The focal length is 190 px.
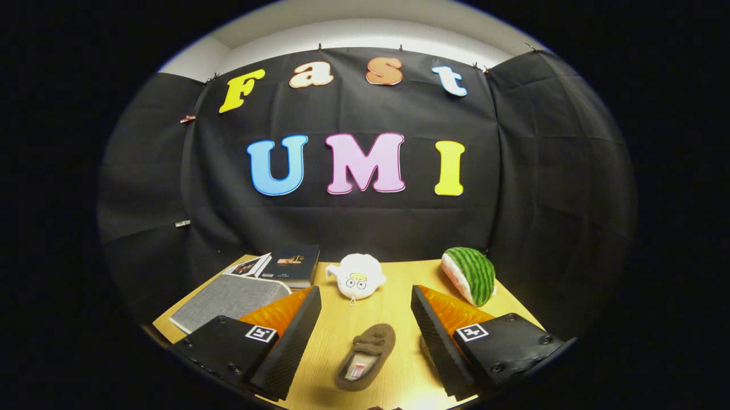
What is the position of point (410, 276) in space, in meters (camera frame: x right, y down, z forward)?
(0.155, 0.278, 0.659)

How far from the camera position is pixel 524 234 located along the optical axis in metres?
0.742

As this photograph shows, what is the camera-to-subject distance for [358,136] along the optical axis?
806mm

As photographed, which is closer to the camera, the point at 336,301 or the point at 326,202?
the point at 336,301

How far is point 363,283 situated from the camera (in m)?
0.530

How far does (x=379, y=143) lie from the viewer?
819 millimetres

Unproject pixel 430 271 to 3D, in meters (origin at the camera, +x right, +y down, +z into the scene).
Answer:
(0.238, 0.269, 0.677)

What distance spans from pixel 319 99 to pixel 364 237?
2.724 ft

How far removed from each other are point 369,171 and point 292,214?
44.5 centimetres

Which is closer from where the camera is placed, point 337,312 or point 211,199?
point 337,312

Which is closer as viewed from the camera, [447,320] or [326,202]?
[447,320]

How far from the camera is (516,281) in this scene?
2.462 feet

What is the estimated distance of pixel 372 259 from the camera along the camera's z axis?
2.051 ft

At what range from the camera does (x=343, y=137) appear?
801mm

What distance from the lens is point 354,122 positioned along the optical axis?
78.9 cm

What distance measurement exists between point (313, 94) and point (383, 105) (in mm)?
363

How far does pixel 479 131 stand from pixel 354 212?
0.871m

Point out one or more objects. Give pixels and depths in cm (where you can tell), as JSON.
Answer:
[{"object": "watermelon-slice plush", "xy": [469, 274], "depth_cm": 47.3}, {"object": "wooden table", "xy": [393, 296], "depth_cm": 54.6}, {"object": "white plush toy", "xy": [358, 276], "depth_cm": 54.1}, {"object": "grey fabric storage box", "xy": [228, 299]}, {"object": "dark book", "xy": [293, 265], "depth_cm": 55.0}, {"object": "brown slipper", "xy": [366, 356]}]
